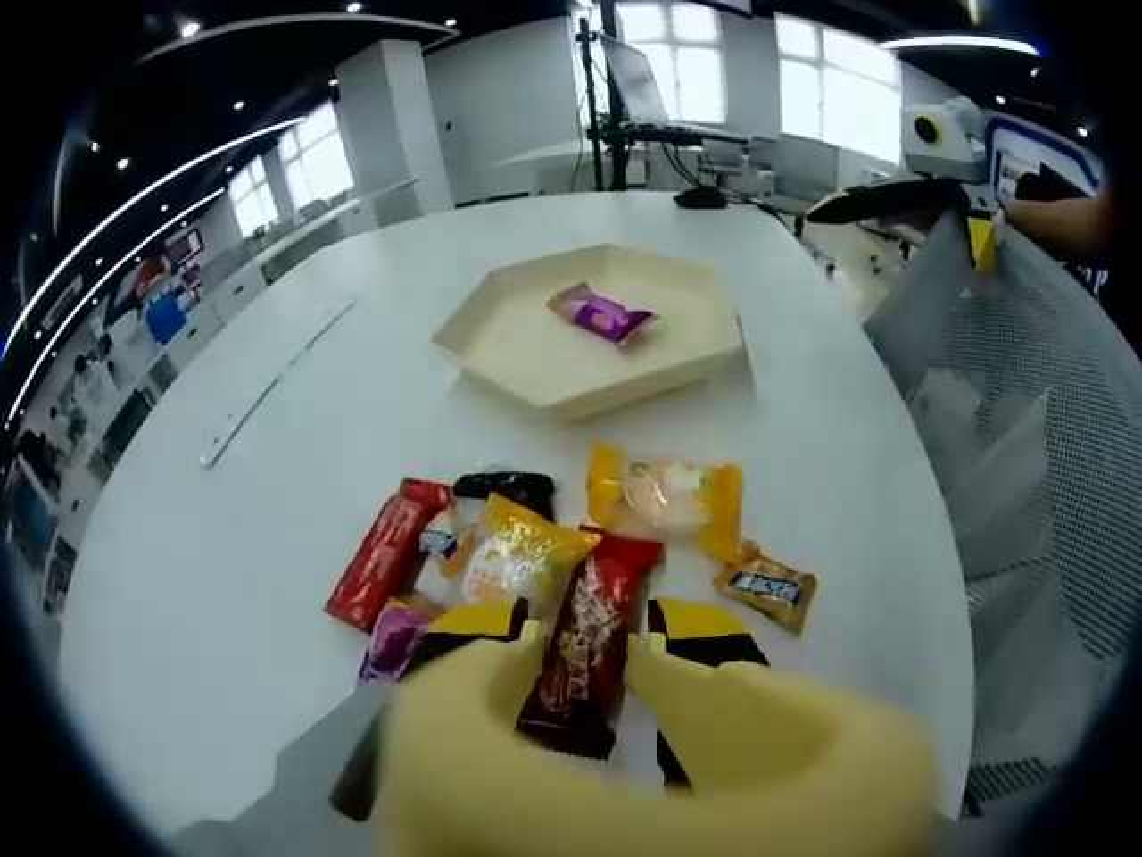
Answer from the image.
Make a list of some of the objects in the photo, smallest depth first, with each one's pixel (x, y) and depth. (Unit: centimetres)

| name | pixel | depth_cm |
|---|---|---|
| dark red snack packet | [570, 709] | 10.1 |
| purple candy | [397, 631] | 11.4 |
| yellow snack packet | [784, 593] | 12.3 |
| yellow snack packet | [530, 557] | 13.4 |
| red candy bar | [388, 556] | 14.6 |
| yellow snack packet | [662, 497] | 15.5 |
| black candy packet | [534, 491] | 17.1 |
| purple candy | [602, 316] | 24.7 |
| beige octagonal tray | [504, 334] | 27.4 |
| black computer mouse | [707, 197] | 50.8 |
| computer monitor | [805, 168] | 175.9 |

